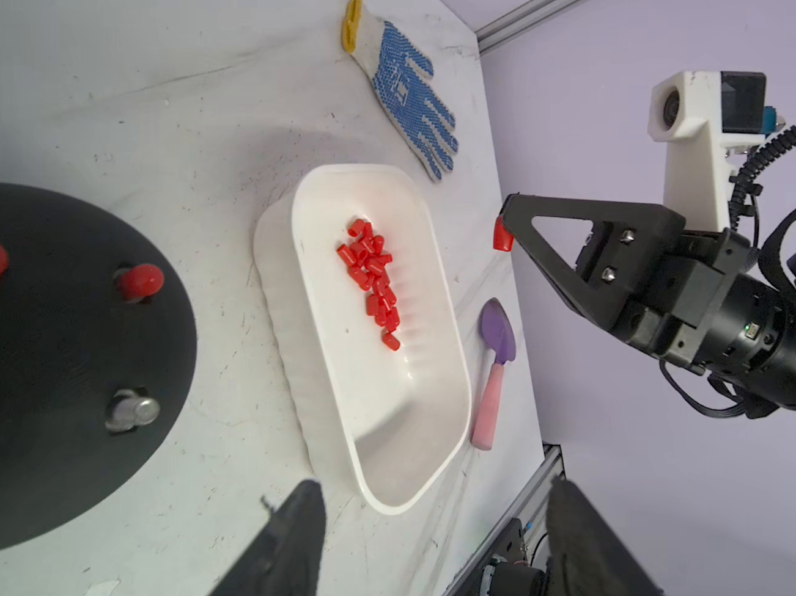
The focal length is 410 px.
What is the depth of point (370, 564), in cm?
35.2
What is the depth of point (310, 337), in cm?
27.1
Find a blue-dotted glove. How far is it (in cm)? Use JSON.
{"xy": [397, 68], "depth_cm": 50.0}
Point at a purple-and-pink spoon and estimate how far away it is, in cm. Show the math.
Location: (495, 323)
Opposite edges: (489, 449), (500, 304)
Span in the image = sqrt((500 - 489)^2 + (449 - 304)^2) = 145 px
Real span ≈ 19.7 cm
Distance = focal length * real span / span in the image = 410 * 19.7 / 145 = 55.7 cm
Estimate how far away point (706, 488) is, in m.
0.640
